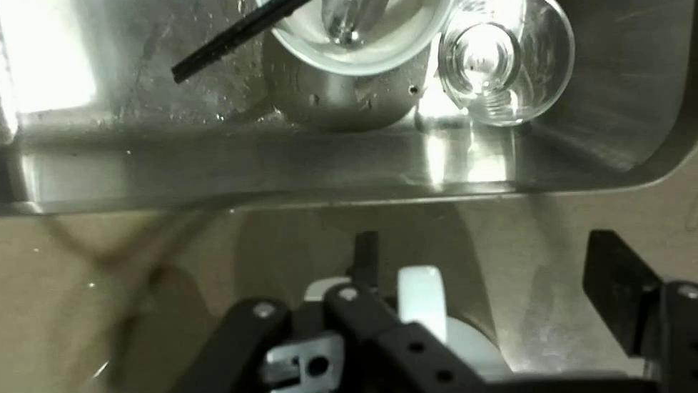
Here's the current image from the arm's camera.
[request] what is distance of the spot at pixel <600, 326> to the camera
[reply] 8 in
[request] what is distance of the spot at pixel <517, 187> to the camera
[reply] 8 in
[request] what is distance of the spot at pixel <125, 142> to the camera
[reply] 14 in
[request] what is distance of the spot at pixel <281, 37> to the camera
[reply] 11 in
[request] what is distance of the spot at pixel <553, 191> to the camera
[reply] 8 in
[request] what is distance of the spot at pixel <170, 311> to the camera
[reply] 8 in
